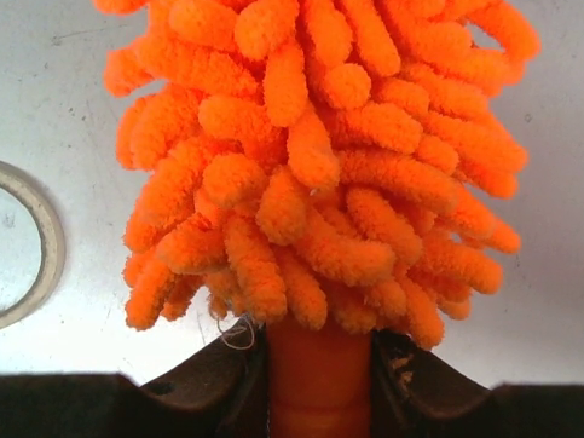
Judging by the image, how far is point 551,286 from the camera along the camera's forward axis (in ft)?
0.963

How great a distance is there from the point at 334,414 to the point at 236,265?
0.134ft

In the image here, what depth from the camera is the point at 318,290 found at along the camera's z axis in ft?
0.310

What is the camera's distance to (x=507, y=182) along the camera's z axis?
104 mm

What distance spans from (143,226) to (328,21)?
0.053m

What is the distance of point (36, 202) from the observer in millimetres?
267

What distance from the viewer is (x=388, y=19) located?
0.095 metres

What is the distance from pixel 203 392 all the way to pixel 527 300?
276 mm

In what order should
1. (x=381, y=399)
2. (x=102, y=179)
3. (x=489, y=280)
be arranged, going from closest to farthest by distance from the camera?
(x=381, y=399) < (x=489, y=280) < (x=102, y=179)

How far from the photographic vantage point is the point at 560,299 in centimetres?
29.4

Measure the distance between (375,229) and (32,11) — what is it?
0.860 feet

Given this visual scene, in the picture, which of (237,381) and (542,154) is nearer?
(237,381)

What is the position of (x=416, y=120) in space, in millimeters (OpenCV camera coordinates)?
(25, -20, 96)

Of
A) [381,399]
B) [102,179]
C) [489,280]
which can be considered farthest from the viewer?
[102,179]

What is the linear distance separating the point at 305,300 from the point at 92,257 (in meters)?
0.215

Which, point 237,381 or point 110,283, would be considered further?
point 110,283

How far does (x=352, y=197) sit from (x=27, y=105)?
0.241 metres

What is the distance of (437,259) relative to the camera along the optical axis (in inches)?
4.01

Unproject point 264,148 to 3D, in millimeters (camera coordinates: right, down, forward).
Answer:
(-5, -13, 91)

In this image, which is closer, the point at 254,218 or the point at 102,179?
the point at 254,218

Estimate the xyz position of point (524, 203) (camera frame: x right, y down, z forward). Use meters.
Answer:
(0.146, -0.010, 0.292)

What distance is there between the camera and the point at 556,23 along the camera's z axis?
293 mm

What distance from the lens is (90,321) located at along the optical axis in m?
0.275
